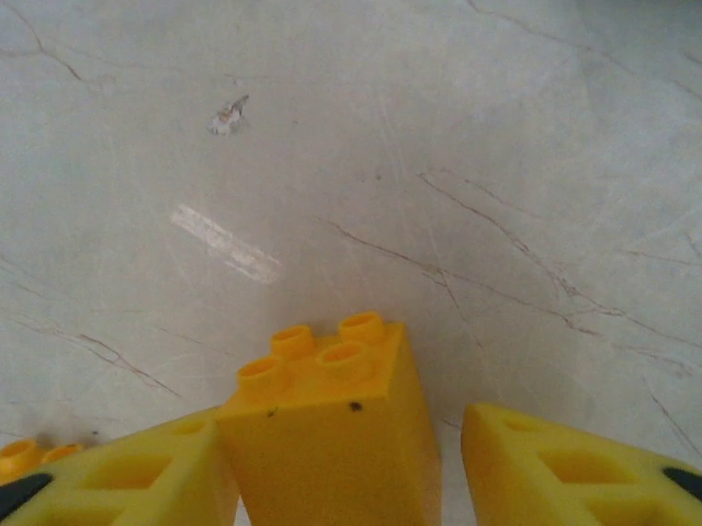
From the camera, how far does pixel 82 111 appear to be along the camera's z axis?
0.10m

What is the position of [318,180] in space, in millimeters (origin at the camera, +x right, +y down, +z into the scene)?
(-6, -18, 93)

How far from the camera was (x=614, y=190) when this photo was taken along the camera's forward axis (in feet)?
0.27

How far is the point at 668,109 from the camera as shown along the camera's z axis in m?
0.08

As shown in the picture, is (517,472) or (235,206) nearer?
(517,472)

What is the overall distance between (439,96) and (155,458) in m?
0.08

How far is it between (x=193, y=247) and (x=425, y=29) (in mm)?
69

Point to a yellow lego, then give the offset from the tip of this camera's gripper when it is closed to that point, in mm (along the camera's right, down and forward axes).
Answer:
(329, 437), offset (-4, -7, -24)

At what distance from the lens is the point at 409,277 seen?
93mm

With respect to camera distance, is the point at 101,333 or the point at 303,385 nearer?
the point at 303,385

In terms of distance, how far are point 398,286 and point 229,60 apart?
6.0cm

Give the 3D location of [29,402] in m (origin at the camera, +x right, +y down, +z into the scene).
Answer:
(-0.094, 0.041, 0.127)

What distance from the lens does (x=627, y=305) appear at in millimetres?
85

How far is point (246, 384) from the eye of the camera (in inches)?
2.98

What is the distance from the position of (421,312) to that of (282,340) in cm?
3.1

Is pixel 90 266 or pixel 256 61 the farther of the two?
pixel 90 266

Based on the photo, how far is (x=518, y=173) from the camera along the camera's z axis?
84mm

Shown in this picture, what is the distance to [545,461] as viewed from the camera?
0.07 metres
